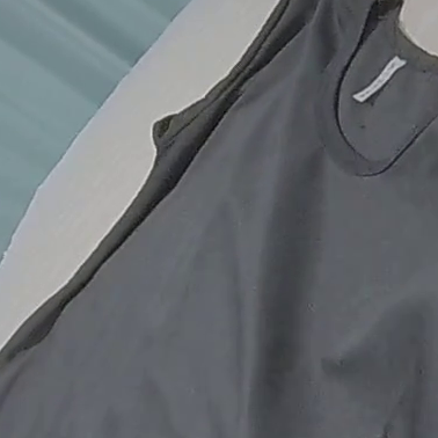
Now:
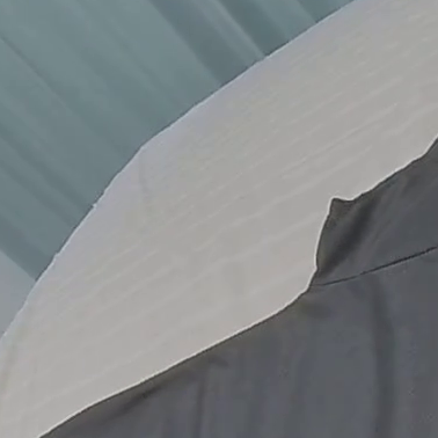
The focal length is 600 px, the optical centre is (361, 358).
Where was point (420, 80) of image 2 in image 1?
[248, 20]
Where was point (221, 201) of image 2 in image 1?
[97, 190]
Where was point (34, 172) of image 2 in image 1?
out of view
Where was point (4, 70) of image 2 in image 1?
out of view
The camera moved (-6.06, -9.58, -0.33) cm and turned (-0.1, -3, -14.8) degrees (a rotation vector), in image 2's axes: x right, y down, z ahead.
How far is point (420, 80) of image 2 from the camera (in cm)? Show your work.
Match in image 1: (248, 20)
Lens distortion: too large to triangulate
Estimated depth ~ 62.9 cm
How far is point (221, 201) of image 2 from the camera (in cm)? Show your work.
Match in image 1: (97, 190)
Lens distortion: too large to triangulate
Estimated depth ~ 76.7 cm
